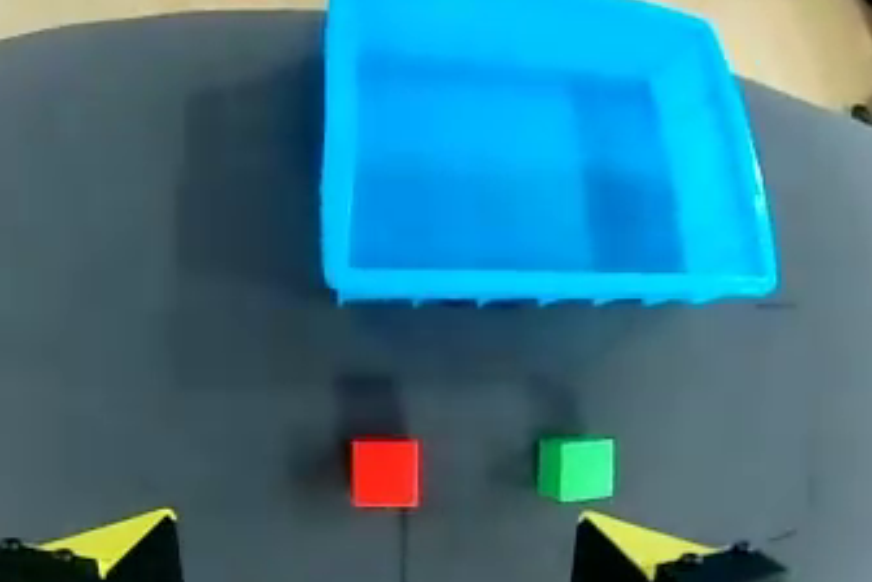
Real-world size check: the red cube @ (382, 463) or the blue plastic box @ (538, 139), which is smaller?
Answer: the red cube
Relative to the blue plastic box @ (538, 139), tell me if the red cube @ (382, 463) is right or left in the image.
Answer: left
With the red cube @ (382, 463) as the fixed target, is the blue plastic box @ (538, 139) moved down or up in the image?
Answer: down
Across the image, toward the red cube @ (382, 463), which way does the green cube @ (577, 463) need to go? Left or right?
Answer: left
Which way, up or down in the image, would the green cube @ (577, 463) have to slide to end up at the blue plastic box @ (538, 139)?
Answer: up
